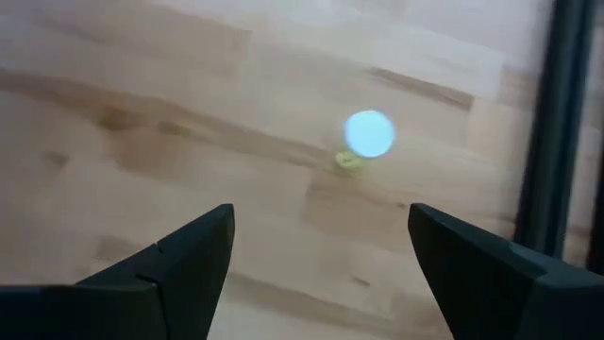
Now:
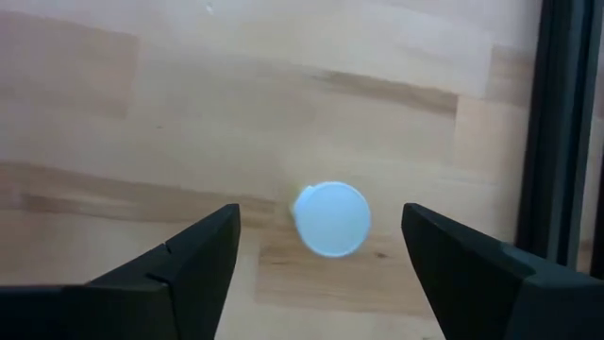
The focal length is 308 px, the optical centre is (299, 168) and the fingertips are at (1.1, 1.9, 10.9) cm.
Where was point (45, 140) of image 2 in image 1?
[179, 88]
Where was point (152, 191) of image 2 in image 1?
[242, 130]
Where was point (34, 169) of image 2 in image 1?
[170, 106]
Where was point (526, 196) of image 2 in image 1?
[526, 180]
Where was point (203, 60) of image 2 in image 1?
[290, 50]
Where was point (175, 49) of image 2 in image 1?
[273, 41]
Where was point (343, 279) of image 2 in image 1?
[369, 218]
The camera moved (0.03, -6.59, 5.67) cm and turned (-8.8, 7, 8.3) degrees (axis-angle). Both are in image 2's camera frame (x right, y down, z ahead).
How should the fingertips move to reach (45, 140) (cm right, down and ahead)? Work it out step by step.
Same point in image 1: (179, 88)
Lens distortion: small
Without the rotation = (179, 88) rotated by (8.8, -7, -8.3) degrees = (110, 52)
Disparity in y = 52 − 140 = -88 px
Pixels from centre = 52 − 168 = -116 px
Depth = (focal length × move down − pixels from centre × move ahead) / disparity = (308 × (-6.59) − (-116) × 5.67) / (-88) = (-2029.72 − (-657.72)) / (-88) = -1372 / (-88) = 15.6 cm
Right of the camera ≈ -13.1 cm
Down from the camera ≈ -1.5 cm
Offset = (right, down, depth) − fingertips = (-13.1, -1.5, 15.6) − (1.1, 1.9, 10.9) = (-14.2, -3.4, 4.7) cm
Between the fingers? no
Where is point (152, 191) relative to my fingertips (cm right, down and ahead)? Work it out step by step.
Same point in image 1: (242, 130)
Lens distortion: small
Without the rotation = (242, 130) rotated by (8.8, -7, -8.3) degrees = (191, 91)
Disparity in y = 91 − 191 = -100 px
Pixels from centre = 91 − 168 = -77 px
Depth = (focal length × move down − pixels from centre × move ahead) / disparity = (308 × (-6.59) − (-77) × 5.67) / (-100) = (-2029.72 − (-436.59)) / (-100) = -1593.13 / (-100) = 15.9 cm
Right of the camera = (x − centre x) × depth / focal length = (152 − 299) × 15.9 / 308 = -7.6 cm
Down from the camera = (y − centre y) × depth / focal length = (191 − 168) × 15.9 / 308 = 1.2 cm
Offset = (right, down, depth) − fingertips = (-7.6, 1.2, 15.9) − (1.1, 1.9, 10.9) = (-8.7, -0.7, 5.0) cm
Between the fingers? no
